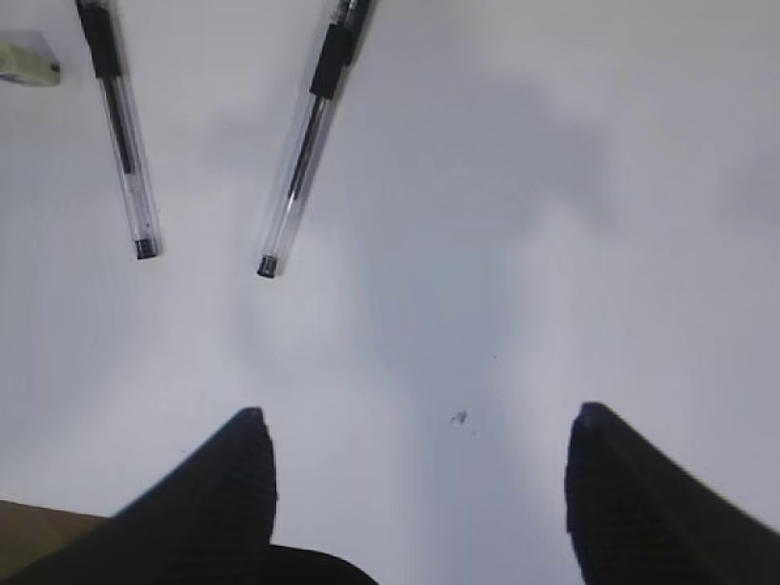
fingertips → the pens: 24.3 cm
the eraser separation from fingertips: 26.0 cm
